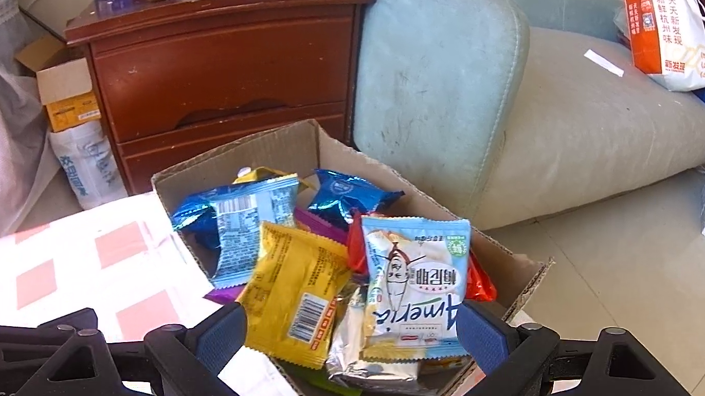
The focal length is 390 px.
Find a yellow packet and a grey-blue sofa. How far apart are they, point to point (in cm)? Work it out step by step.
Yellow packet: at (295, 296), depth ≈ 22.2 cm
Grey-blue sofa: at (532, 106), depth ≈ 52.6 cm
Difference in the image plane ≈ 37.5 cm
Depth difference = 52.6 − 22.2 = 30.4 cm
Straight-line distance = √(difference in the image plane² + depth difference²) = √(37.5² + 30.4²) = 48.3 cm
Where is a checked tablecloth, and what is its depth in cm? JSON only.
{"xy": [95, 270], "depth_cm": 32.2}
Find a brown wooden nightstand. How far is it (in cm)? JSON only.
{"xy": [218, 65], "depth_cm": 55.1}
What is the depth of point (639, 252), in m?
0.851
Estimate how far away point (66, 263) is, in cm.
32.4
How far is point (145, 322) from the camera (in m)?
0.292
